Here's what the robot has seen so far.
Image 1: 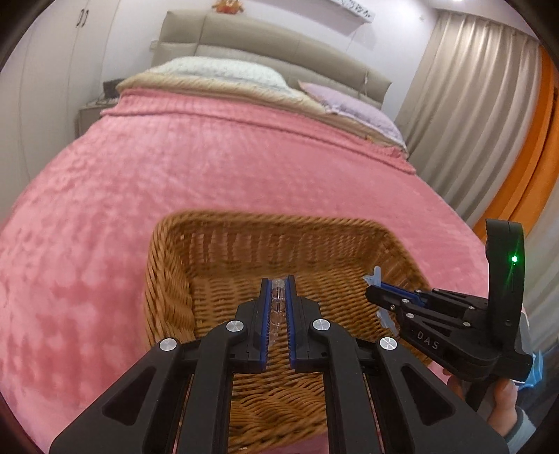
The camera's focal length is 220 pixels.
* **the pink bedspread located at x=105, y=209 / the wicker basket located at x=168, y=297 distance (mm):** 200
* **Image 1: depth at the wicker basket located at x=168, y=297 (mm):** 127
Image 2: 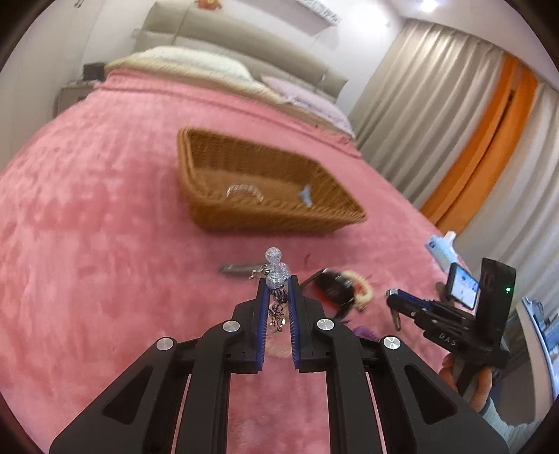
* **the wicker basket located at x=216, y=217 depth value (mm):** 217
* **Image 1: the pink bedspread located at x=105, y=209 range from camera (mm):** 219
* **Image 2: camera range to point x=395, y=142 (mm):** 1763
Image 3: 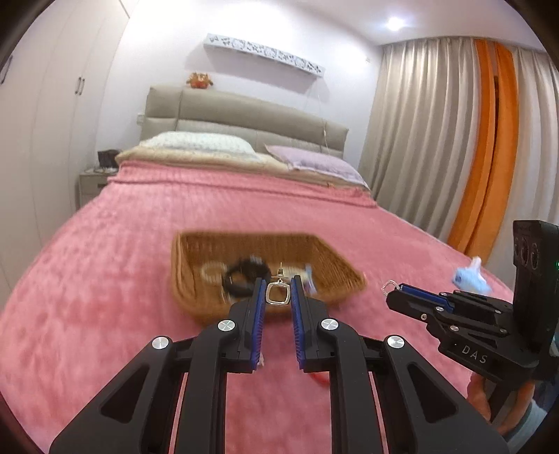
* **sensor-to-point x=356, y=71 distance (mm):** 1873
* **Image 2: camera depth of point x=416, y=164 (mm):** 1599
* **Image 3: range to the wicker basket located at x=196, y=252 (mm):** 349
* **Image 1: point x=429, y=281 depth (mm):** 331
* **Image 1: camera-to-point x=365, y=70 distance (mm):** 1314
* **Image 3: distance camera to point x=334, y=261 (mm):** 393
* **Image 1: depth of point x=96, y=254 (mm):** 171
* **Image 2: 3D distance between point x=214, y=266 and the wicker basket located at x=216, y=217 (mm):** 51
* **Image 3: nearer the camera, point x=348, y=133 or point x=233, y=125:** point x=233, y=125
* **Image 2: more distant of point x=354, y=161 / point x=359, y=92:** point x=359, y=92
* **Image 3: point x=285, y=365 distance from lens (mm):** 221
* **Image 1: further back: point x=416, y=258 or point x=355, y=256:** point x=416, y=258
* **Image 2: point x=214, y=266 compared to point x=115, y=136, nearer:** point x=214, y=266
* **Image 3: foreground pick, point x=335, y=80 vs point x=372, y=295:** point x=372, y=295
